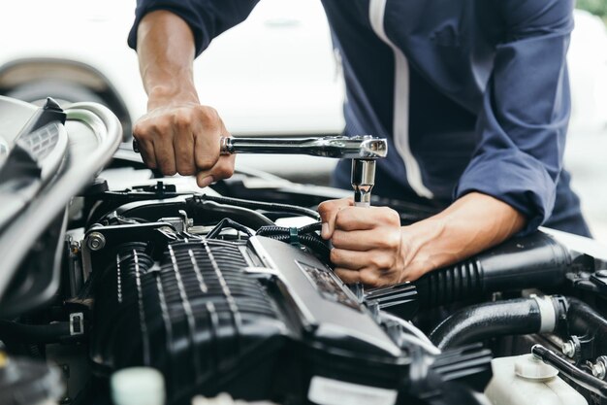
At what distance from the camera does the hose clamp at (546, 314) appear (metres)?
1.123 metres or so.
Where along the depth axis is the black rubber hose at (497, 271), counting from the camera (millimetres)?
About 1155 millimetres from the camera.
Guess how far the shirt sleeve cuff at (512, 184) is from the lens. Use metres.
About 1.183 metres from the camera.
